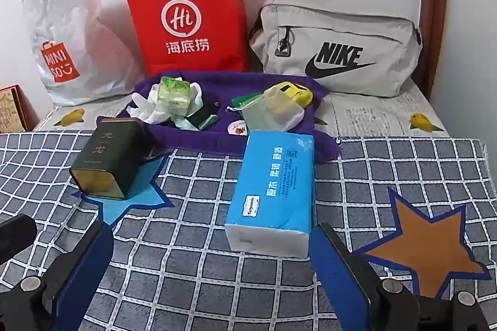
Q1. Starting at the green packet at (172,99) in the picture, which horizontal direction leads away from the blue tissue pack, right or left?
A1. left

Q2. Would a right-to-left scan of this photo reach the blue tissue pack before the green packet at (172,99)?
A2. yes

